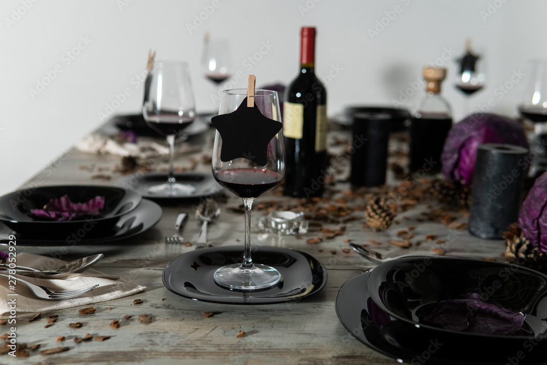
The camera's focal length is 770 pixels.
Do you know how wide the wine glass at [249, 187] is? I need it in inches. 2.8 inches
What length does the wine glass at [249, 187] have? I need it in inches. 9.3 inches
How long does the wine bottle at [306, 127] measure from end to end? I need it in inches. 10.9 inches
Let me know the length of the blurred wine glass at [169, 114]. I need it in inches. 8.6 inches
How far should the jaws open to grab the wine bottle at [306, 127]? I need it in inches. 2.7 inches
width of the blurred wine glass at [169, 114]? I need it in inches. 3.3 inches
